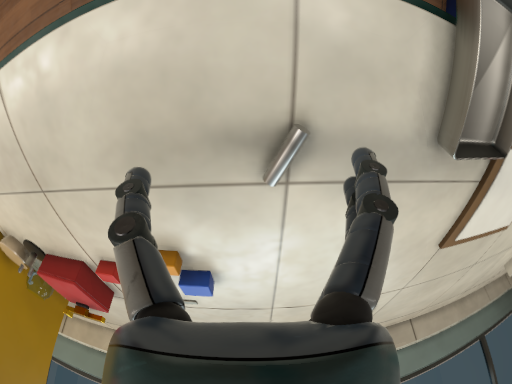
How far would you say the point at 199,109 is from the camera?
0.564ft

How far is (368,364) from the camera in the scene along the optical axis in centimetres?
2.8

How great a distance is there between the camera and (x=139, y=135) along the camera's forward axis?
183mm

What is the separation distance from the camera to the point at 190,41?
13.5 centimetres

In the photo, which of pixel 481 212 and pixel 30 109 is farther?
pixel 481 212

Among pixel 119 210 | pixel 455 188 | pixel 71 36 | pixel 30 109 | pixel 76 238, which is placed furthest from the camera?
pixel 76 238

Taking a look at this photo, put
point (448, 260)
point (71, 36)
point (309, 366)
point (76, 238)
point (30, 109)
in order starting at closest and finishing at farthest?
point (309, 366)
point (71, 36)
point (30, 109)
point (76, 238)
point (448, 260)

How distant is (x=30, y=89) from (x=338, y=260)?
310mm

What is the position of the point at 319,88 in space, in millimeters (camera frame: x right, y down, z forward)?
(52, -84, 162)

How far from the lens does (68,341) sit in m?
0.777

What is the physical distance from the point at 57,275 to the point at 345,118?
552mm

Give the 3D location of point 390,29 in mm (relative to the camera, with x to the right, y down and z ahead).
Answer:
(110, -133, 123)

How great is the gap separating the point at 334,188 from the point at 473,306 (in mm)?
1414

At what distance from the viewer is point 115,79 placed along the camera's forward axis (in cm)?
14.7

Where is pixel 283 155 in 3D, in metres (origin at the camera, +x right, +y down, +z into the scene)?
(0.024, -0.031, 0.186)

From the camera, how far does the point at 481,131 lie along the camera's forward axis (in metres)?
0.170

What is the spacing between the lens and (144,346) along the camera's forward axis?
33 millimetres

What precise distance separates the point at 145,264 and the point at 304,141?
153mm

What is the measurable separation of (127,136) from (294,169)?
16.7cm

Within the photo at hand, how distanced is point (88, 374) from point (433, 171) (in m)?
2.485

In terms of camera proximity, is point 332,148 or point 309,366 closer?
point 309,366

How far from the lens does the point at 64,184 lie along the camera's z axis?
21.5 centimetres

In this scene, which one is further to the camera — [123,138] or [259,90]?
[123,138]
